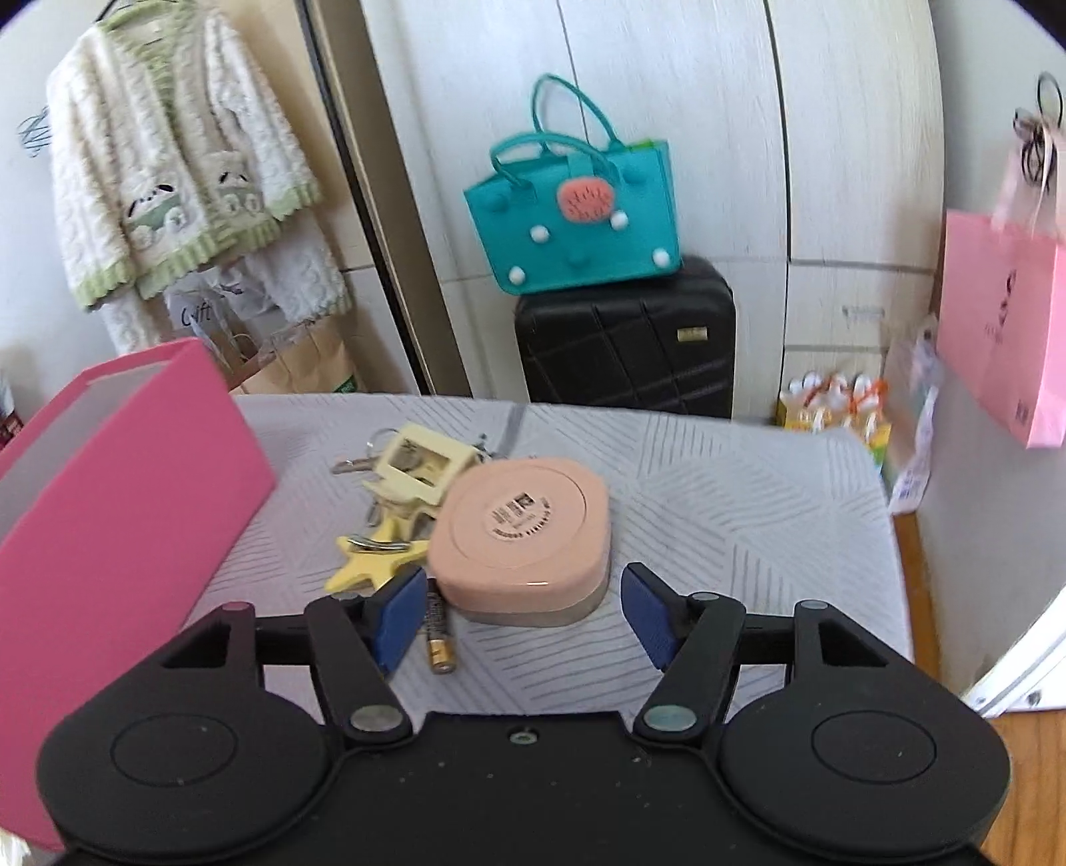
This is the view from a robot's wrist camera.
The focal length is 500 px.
I'm about to grab the peach rounded case. How wide is it, in mm? A rough figure will do. Return JSON.
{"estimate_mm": 72}

What's the camera depth reading for the peach rounded case, in mm? A rough figure will do. Return JSON.
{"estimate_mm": 191}

what is distance of the pink box to the camera
(Unit: mm) A rough figure will do. Return JSON.
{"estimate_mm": 191}

